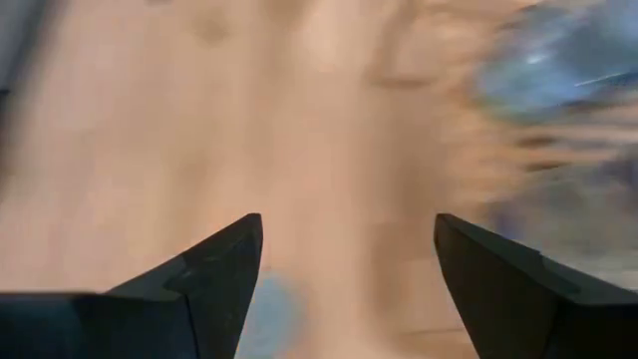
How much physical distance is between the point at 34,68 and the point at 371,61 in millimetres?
474

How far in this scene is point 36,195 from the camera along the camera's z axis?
35.9cm

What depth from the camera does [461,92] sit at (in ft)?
1.789

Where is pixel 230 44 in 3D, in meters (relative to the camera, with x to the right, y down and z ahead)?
(-0.135, -0.204, 0.496)

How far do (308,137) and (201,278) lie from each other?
0.399 metres

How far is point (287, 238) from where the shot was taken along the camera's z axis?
39.3 centimetres

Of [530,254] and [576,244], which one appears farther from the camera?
[576,244]

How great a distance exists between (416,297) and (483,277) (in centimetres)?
34.0

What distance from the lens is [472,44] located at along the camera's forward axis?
1.946ft

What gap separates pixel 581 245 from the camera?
0.463 metres

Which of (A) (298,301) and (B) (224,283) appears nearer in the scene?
(B) (224,283)

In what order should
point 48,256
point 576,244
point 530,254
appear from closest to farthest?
point 530,254
point 48,256
point 576,244

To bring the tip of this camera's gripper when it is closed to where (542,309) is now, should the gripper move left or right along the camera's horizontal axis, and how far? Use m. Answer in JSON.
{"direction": "right", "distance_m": 0.034}

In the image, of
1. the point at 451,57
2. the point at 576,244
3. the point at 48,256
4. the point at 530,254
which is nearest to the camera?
the point at 530,254

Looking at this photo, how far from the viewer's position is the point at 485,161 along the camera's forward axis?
1.635ft

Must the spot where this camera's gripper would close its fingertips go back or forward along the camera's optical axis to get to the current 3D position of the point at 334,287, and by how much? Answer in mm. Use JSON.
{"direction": "forward", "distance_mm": 272}

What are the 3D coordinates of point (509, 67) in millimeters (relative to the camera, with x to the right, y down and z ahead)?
(343, -199, 582)

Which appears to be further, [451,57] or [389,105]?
[451,57]

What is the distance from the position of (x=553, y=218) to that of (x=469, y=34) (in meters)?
0.357

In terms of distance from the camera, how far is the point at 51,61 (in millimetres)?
429

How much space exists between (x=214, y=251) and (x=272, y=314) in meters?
0.309

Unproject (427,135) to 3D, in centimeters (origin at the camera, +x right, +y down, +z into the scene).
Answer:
(16.5, -6.6, 49.9)

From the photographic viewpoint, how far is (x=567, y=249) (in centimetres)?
45.6

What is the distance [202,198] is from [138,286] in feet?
1.139

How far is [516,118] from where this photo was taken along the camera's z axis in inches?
21.39

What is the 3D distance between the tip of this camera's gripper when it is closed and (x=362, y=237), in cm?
31.2

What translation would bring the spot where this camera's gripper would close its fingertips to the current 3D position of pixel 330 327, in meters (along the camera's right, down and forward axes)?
(0.002, 0.148, 0.253)
